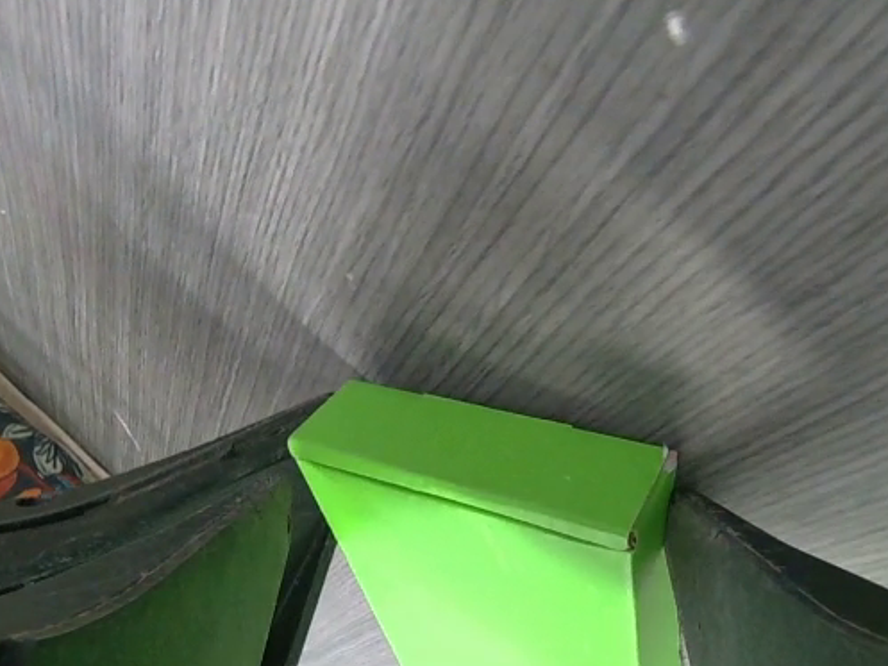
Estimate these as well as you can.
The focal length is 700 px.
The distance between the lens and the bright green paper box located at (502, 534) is 13.9 cm.
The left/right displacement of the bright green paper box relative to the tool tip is 0.6 cm right.
